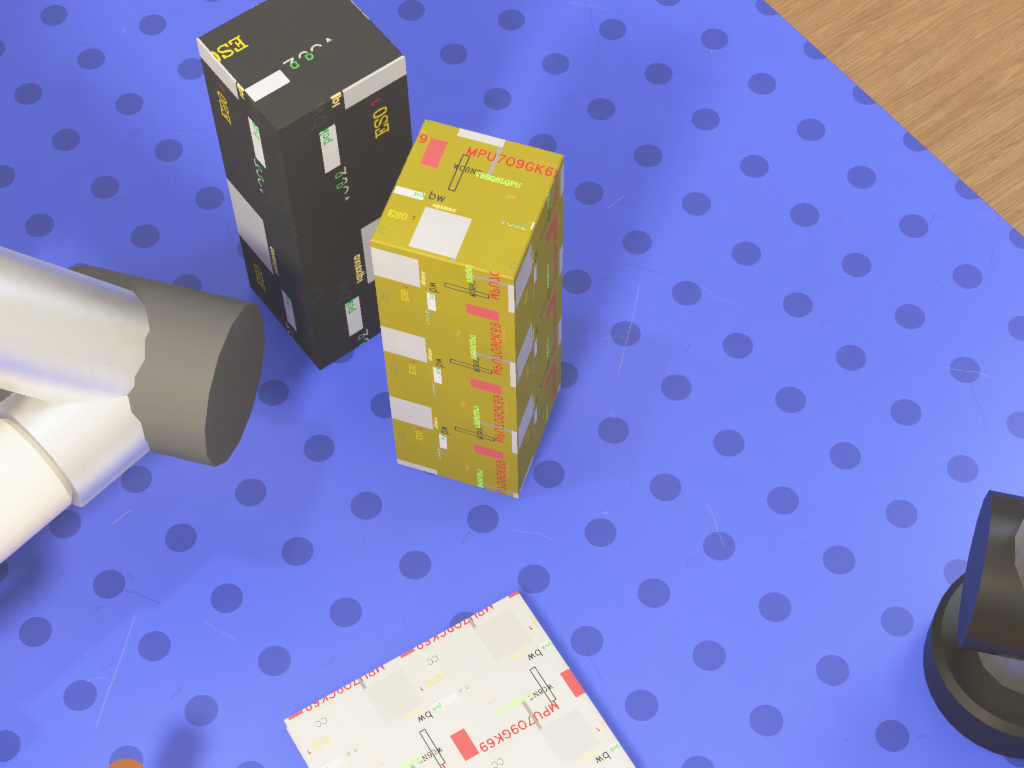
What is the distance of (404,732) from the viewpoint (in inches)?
40.21

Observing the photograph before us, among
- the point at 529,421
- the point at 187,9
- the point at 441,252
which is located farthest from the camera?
the point at 187,9

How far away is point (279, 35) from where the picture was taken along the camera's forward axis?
38.93 inches

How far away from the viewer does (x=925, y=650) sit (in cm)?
104.0

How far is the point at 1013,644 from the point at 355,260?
39.0 cm

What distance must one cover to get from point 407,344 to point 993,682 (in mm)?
331

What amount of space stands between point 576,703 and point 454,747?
65 millimetres

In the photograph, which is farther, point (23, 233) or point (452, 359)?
point (23, 233)

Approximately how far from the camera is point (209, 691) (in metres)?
1.046

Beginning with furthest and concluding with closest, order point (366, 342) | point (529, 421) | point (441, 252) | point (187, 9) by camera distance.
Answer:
point (187, 9)
point (366, 342)
point (529, 421)
point (441, 252)

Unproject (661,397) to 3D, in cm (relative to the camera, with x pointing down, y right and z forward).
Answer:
(0.7, 8.2, 113.3)

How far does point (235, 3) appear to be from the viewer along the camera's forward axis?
128.5 cm

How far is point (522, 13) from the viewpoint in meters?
1.278

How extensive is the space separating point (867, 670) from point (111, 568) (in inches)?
15.64

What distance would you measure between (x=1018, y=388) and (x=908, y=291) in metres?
0.084

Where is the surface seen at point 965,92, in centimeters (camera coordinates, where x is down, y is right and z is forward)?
(-33.7, 52.5, 237.6)

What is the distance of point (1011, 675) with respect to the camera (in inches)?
39.07

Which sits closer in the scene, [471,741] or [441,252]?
[441,252]

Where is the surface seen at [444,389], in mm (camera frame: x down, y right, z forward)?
(3, -34, 1027)

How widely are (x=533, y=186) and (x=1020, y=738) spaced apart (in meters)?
0.357

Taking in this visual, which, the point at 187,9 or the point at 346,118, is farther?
the point at 187,9

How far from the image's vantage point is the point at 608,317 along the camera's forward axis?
1160 millimetres

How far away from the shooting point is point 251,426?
112.7 cm
